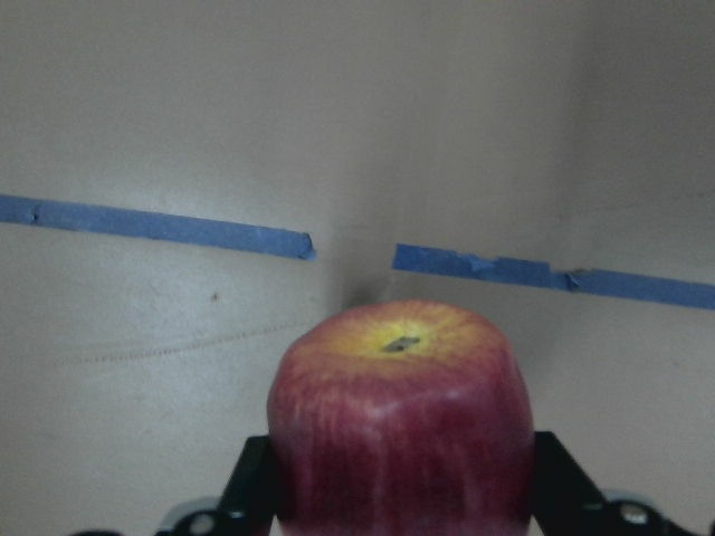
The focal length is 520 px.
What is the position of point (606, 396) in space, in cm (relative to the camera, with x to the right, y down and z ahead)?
(9.9, 5.2, 20.8)

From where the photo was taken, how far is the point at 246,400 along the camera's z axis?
0.205 meters

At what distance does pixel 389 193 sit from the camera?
188 mm

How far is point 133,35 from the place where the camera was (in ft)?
0.572

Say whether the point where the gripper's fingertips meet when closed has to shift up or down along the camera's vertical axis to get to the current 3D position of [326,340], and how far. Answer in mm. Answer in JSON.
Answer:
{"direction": "up", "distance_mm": 37}

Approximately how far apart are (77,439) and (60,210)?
92 mm

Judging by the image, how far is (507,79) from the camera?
18.0cm

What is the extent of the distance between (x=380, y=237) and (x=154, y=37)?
0.103 metres

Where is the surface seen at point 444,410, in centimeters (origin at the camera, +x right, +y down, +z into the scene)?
(2.0, 3.4, 12.5)

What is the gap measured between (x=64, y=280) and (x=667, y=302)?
0.228 meters

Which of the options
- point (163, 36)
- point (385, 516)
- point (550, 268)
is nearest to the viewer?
point (385, 516)

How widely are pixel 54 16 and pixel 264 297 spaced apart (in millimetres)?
119

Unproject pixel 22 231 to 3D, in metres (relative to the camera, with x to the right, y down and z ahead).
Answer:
(-0.123, -0.013, 0.188)

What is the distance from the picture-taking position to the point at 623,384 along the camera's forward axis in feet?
0.678

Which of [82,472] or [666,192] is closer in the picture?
[666,192]

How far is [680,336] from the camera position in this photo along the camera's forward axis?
203 mm

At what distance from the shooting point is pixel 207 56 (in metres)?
0.176

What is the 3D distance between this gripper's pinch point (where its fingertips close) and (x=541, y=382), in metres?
0.076

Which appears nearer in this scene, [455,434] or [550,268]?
[455,434]

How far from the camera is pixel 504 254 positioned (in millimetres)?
194

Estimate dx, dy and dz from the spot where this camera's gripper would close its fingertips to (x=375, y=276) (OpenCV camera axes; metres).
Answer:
(-0.006, -0.054, 0.035)

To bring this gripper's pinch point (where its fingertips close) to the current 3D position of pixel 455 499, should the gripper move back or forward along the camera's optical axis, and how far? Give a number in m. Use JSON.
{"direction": "back", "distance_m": 0.038}

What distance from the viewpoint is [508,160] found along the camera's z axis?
0.186 m

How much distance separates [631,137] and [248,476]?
0.553ft

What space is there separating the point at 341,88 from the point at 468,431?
0.120 metres

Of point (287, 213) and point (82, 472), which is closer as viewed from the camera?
point (287, 213)

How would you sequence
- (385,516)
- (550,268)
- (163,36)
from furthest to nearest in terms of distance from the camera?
1. (550,268)
2. (163,36)
3. (385,516)
